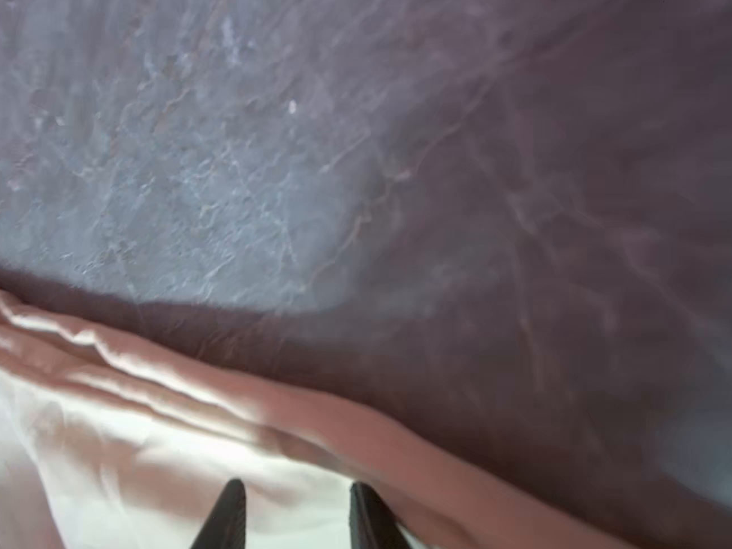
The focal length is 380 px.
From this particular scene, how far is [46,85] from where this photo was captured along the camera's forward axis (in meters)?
0.129

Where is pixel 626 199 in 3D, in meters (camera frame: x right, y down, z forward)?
(0.040, -0.011, 0.070)

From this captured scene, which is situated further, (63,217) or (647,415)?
(63,217)

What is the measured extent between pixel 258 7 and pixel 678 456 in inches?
4.64

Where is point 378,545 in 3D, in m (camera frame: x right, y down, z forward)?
(0.002, 0.048, 0.071)

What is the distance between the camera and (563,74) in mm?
70

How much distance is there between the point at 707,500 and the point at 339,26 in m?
0.105

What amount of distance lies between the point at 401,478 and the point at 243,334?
5.8cm

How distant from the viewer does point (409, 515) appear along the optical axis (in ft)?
0.283

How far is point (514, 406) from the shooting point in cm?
8.4

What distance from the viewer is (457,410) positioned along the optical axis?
8.9 centimetres

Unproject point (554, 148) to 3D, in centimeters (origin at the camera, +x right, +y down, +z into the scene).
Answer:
(3.1, -2.0, 7.2)

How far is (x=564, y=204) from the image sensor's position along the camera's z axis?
0.241ft

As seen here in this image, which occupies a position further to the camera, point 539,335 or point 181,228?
point 181,228

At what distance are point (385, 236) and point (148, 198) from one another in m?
0.085

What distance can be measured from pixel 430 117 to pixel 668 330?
0.052m

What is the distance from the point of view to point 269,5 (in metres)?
0.087

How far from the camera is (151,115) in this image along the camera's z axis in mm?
109

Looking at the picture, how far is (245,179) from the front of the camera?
10.0 centimetres

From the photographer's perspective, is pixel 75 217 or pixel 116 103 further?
pixel 75 217

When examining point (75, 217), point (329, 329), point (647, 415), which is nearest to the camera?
point (647, 415)

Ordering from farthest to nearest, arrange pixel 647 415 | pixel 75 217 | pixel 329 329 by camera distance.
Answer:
1. pixel 75 217
2. pixel 329 329
3. pixel 647 415

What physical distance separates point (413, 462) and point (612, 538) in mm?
36
